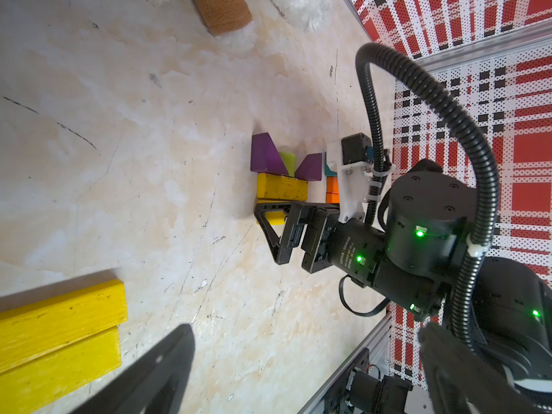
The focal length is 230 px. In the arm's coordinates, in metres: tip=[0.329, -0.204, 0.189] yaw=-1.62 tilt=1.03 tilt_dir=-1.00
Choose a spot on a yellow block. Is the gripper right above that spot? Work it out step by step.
Yellow block: at (51, 384)
Spot straight below the gripper: (143, 275)
Error right in the image ≈ -0.052 m
Error up in the image ≈ -0.057 m
Image right, in the arm's axes = (cos(yaw), sin(yaw)) = (cos(-1.62), sin(-1.62)) = (-0.049, -0.999)
Image up, in the arm's axes = (-sin(yaw), cos(yaw)) = (0.999, -0.049)
Move = error right × image right + error up × image up = -0.052 × (-0.049, -0.999) + (-0.057) × (0.999, -0.049) = (-0.054, 0.055) m
Target = tip + move = (0.329, -0.204) + (-0.054, 0.055) = (0.275, -0.149) m
Length of the move = √((-0.054)² + 0.055²) = 0.077 m
Lined up (within 0.02 m)? 0.077 ≥ 0.02, so no
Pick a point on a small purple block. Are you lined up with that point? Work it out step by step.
Small purple block: at (265, 156)
Spot straight below the gripper: (143, 275)
Error right in the image ≈ 0.110 m
Error up in the image ≈ 0.114 m
Image right, in the arm's axes = (cos(yaw), sin(yaw)) = (cos(-1.62), sin(-1.62)) = (-0.049, -0.999)
Image up, in the arm's axes = (-sin(yaw), cos(yaw)) = (0.999, -0.049)
Move = error right × image right + error up × image up = 0.110 × (-0.049, -0.999) + 0.114 × (0.999, -0.049) = (0.108, -0.115) m
Target = tip + move = (0.329, -0.204) + (0.108, -0.115) = (0.437, -0.319) m
Length of the move = √(0.108² + (-0.115)²) = 0.158 m
Lined up (within 0.02 m)? 0.158 ≥ 0.02, so no
